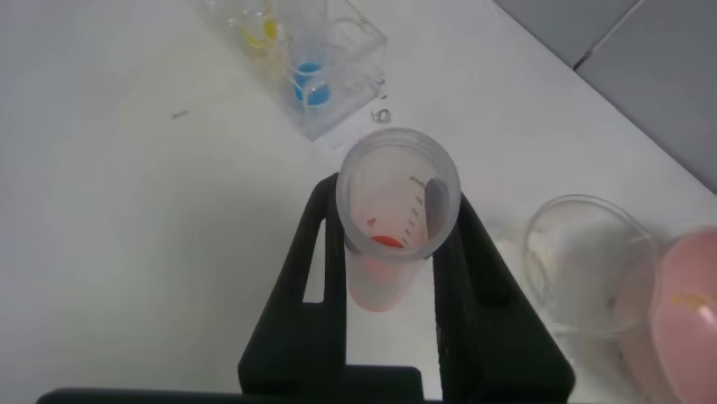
- depth of the surface at x=605, y=24 (m): 0.322
- the surface at x=24, y=378 vs the surface at x=368, y=251 closest: surface at x=368, y=251
- the surface at x=638, y=219 depth from viewpoint (m): 0.326
- the surface at x=482, y=70 camera depth (m): 0.368
- the surface at x=327, y=111 distance to camera (m): 0.330
